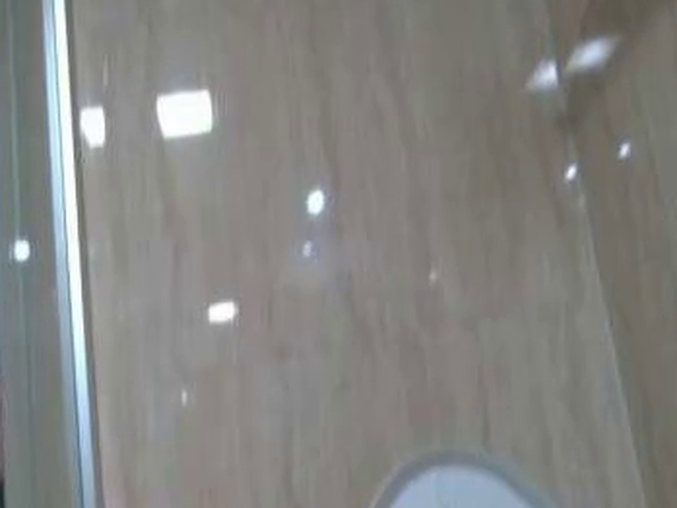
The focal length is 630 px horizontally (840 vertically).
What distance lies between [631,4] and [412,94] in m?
0.439

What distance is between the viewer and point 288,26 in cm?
140.8

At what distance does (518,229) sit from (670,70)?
1.204 feet

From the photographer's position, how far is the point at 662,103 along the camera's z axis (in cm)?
114.2

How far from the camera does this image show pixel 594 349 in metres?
1.311

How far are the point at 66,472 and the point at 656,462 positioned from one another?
3.640ft

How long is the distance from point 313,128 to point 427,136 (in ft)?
0.818

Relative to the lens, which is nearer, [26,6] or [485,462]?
[485,462]

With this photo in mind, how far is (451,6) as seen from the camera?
1478 mm

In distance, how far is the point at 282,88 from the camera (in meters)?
1.373

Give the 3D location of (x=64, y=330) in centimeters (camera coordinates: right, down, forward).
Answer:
(-51.0, 10.8, 115.8)

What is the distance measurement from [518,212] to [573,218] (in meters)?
0.122

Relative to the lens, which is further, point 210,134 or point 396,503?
point 210,134

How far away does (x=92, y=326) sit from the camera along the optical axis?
1193mm

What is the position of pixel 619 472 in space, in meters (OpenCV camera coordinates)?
(0.568, 0.330, 1.244)

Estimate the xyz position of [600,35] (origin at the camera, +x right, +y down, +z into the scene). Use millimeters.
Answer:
(528, -326, 1312)

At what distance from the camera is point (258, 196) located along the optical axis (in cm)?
130.9

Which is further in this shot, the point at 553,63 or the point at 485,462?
the point at 553,63

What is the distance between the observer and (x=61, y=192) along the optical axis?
1210 mm

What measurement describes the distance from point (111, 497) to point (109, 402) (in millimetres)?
134

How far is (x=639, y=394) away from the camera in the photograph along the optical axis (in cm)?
123.6
